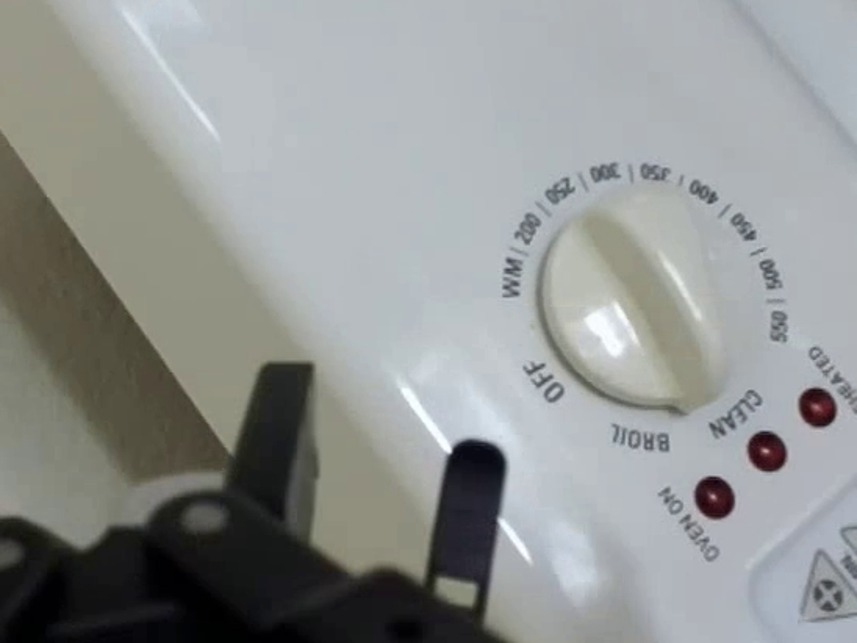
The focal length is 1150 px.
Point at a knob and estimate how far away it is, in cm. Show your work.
Pixel: (623, 294)
Edges: (604, 197), (653, 405)
Apparent span = √((653 - 604)² + (405 - 197)²) = 214 px
True span ≈ 5.0 cm
Depth = focal length × true span / apparent span = 1150 × 5.0 / 214 = 26.9 cm
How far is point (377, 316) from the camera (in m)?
0.254
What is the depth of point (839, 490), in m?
0.264
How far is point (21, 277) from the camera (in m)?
0.428
